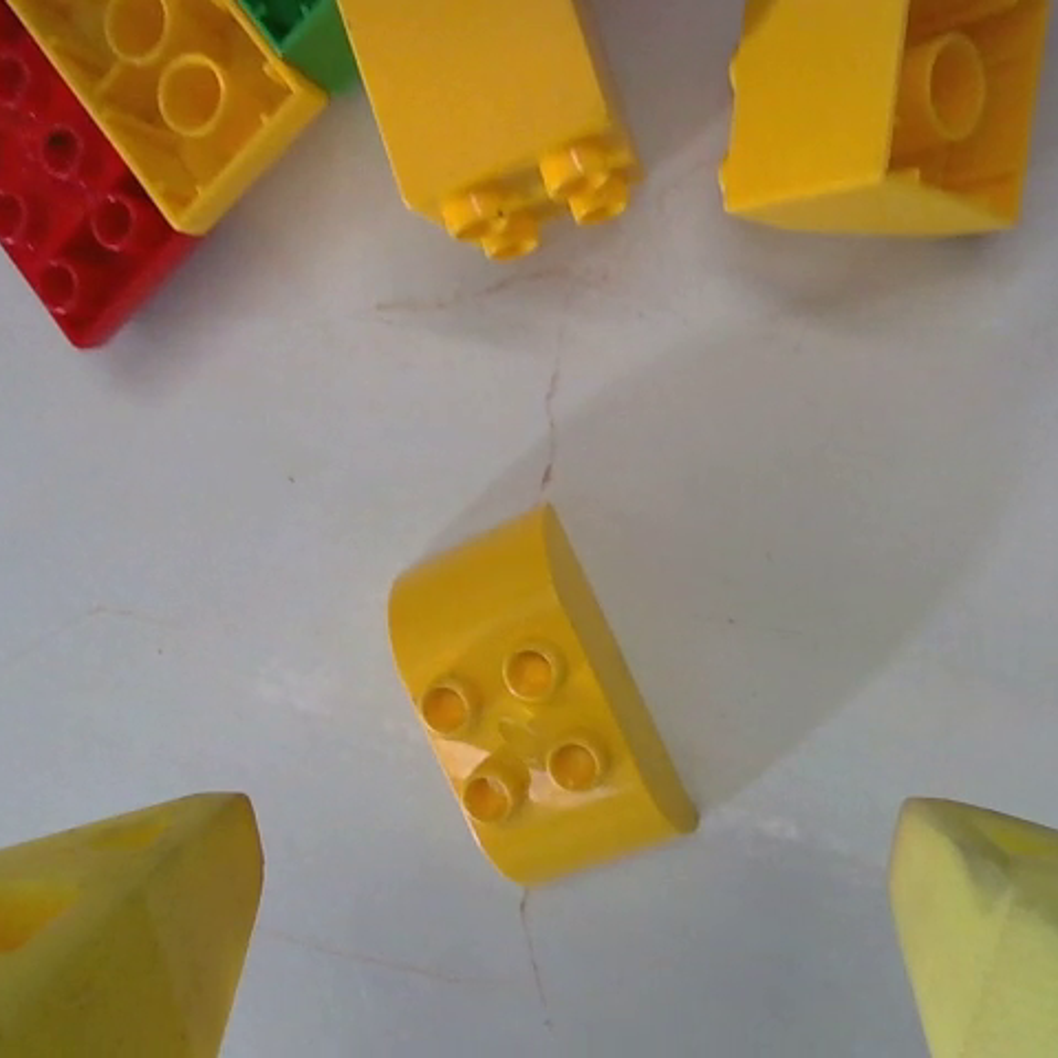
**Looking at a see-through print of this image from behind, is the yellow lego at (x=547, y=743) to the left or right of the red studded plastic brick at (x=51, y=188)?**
Left.

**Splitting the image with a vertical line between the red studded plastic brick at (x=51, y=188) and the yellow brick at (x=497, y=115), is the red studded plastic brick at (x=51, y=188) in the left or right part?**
Left.

